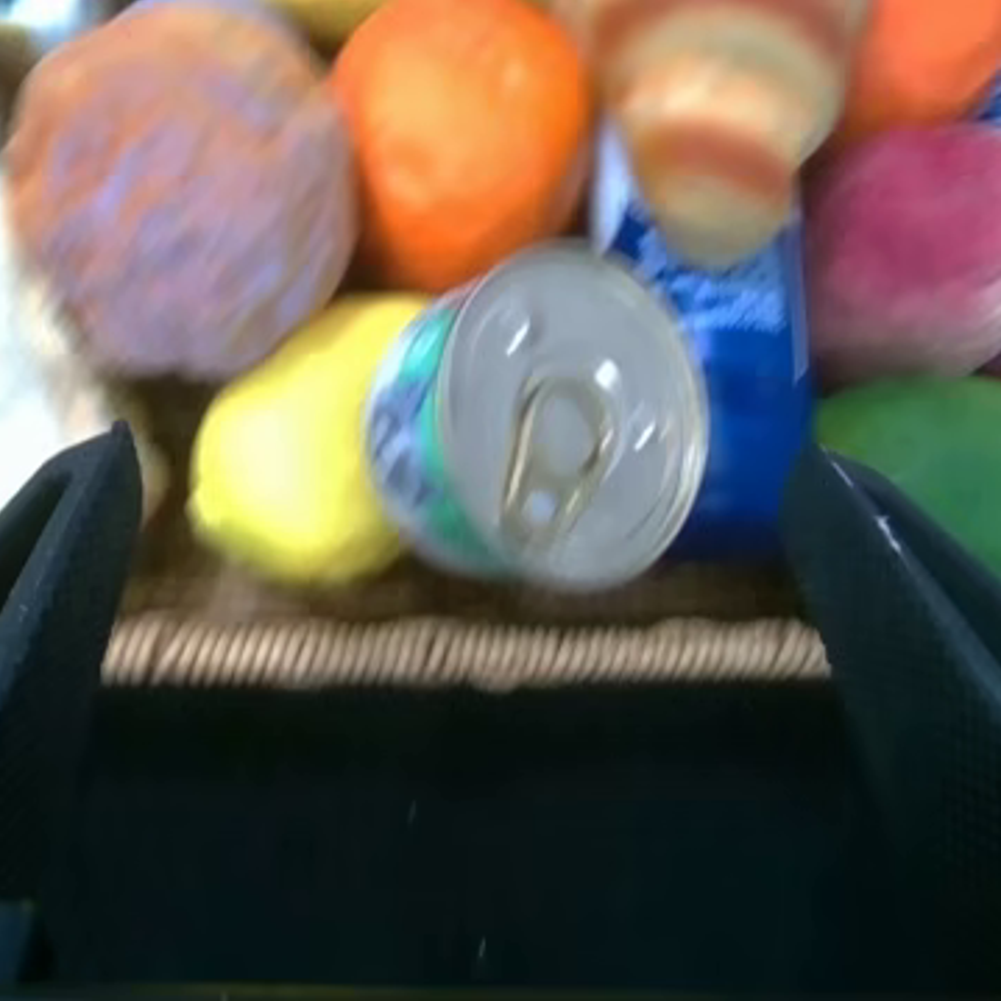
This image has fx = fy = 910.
<question>Suppose someone rolled the green mango directly at the striped croissant. Would it head toward the left or right of the photo?
Options: left | right</question>
<answer>left</answer>
<question>If someone meant to list the green mango and the rough pinkish-brown bun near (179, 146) from left to right but mistakenly went right to left, which would they name first, the green mango or the rough pinkish-brown bun?
Options: the green mango | the rough pinkish-brown bun</question>
<answer>the green mango</answer>
<question>Passing an item from the spot of the rough pinkish-brown bun to the spot of the striped croissant, which image direction does it move: left or right?
Options: right | left</question>
<answer>right</answer>
